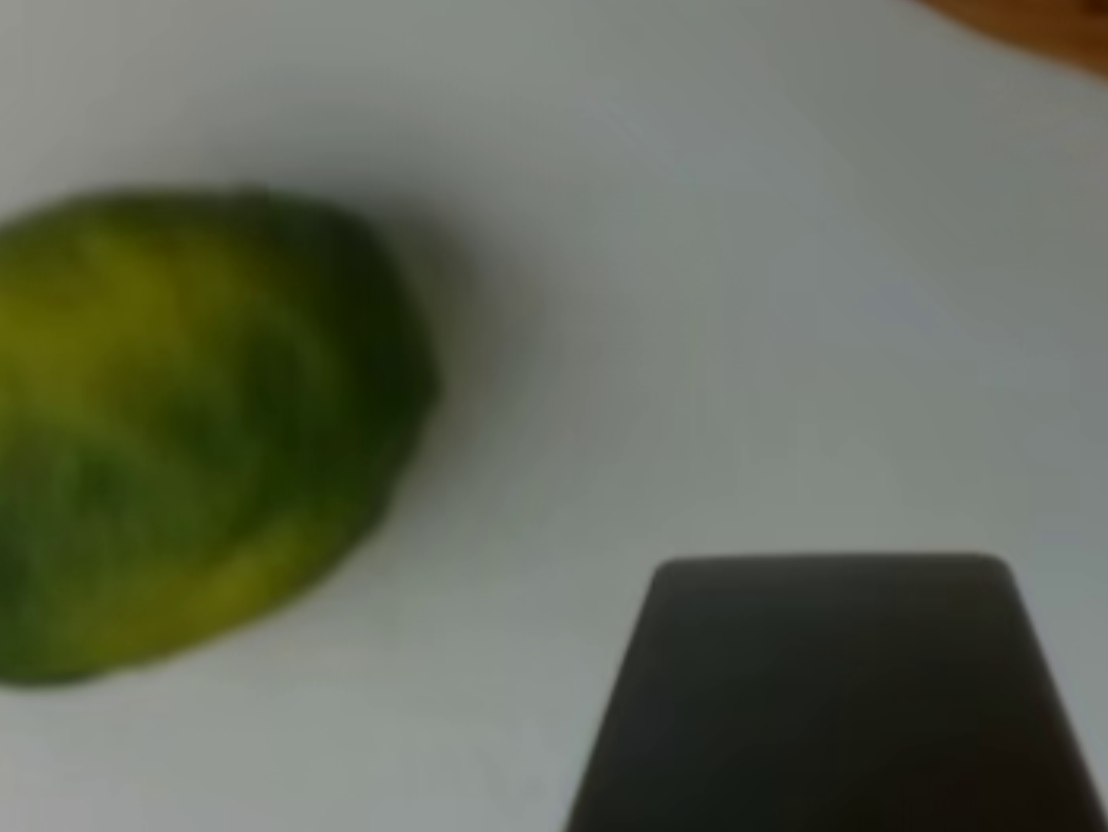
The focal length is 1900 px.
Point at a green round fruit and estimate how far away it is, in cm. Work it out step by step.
Position in the image: (118, 434)
Edges: (42, 207), (204, 639)
Span in pixels = √((204 − 42)² + (639 − 207)²) = 461 px
True span ≈ 6.0 cm
Distance from the camera = focal length × true span ÷ span in pixels = 1900 × 6.0 ÷ 461 = 24.7 cm
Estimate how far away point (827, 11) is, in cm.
28.6
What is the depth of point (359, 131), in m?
0.287
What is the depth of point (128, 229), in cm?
24.6
